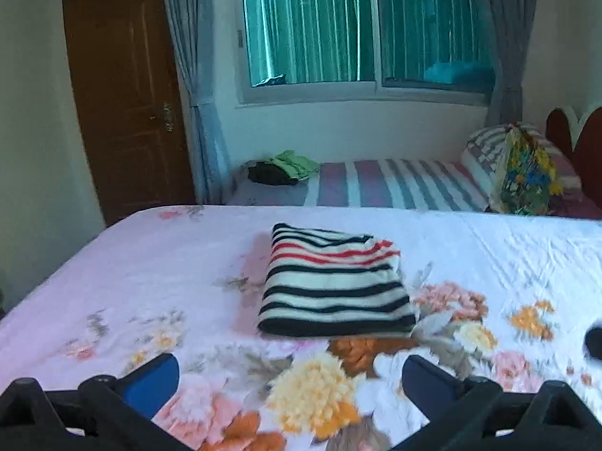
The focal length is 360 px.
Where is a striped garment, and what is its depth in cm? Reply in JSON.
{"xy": [329, 282], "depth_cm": 53.1}
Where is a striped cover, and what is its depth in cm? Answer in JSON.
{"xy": [399, 184], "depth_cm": 170.5}
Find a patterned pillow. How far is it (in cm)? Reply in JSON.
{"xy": [483, 151], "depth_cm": 163.3}
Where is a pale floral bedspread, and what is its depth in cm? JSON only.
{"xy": [507, 293], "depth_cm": 53.7}
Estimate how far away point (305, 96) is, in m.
1.975
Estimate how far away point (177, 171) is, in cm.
225.6
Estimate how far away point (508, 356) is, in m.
0.427
